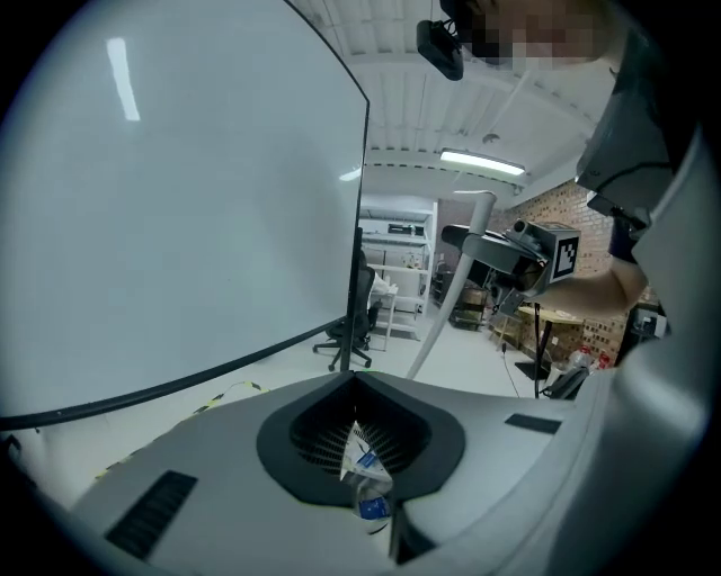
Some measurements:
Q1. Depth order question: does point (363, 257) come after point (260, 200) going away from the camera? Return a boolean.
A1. true

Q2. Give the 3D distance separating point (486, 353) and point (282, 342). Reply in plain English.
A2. Measured in 3D, the distance from point (486, 353) to point (282, 342) is 2.7 m.

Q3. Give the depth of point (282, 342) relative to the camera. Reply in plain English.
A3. The z-distance from the camera to point (282, 342) is 0.3 m.

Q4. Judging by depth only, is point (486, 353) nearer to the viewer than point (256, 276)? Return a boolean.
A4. false

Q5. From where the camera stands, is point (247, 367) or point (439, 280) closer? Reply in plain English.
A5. Between point (247, 367) and point (439, 280), the one that comes first in depth is point (247, 367).

